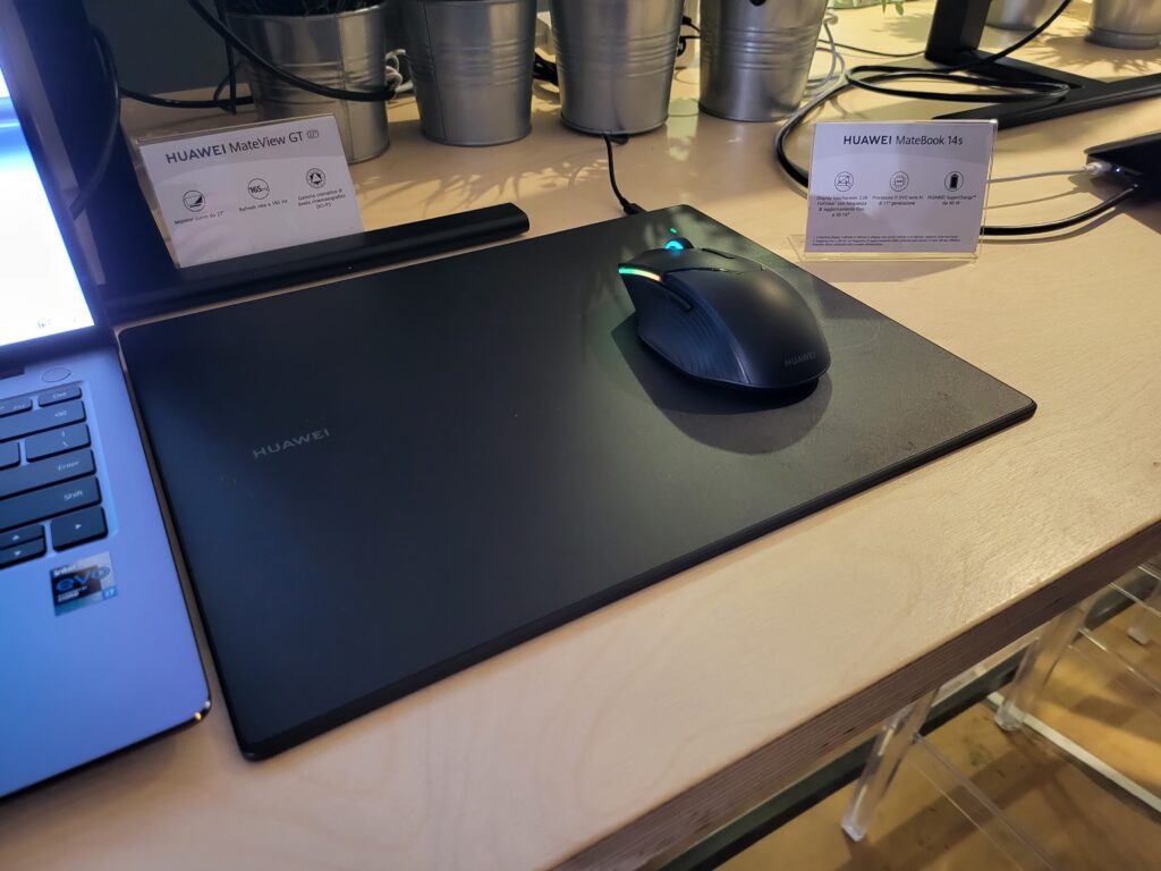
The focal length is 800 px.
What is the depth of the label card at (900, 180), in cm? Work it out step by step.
Edges: (808, 187), (989, 187)
True size ≈ 10.9 cm
Apparent size = 989 - 808 = 181 px
Distance from the camera = focal length × true size / apparent size = 800 × 10.9 / 181 = 48.2 cm
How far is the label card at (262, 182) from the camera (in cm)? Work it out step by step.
Edges: (148, 203), (348, 164)
True size ≈ 11.6 cm
Apparent size = √((348 - 148)² + (203 - 164)²) = 204 px
Distance from the camera = focal length × true size / apparent size = 800 × 11.6 / 204 = 45.5 cm
